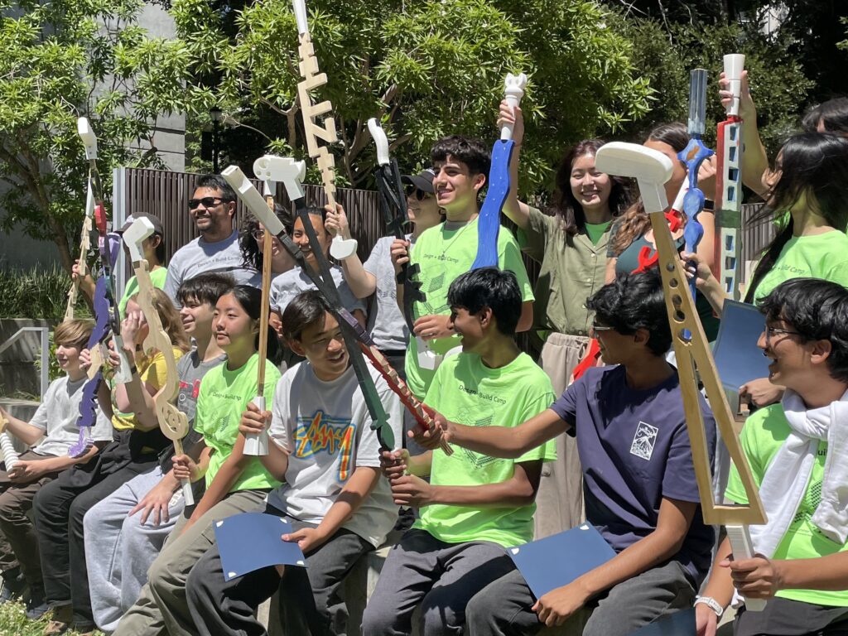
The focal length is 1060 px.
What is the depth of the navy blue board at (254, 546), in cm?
352.3
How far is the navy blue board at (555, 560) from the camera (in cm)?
290.0
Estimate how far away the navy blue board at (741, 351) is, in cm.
296.9
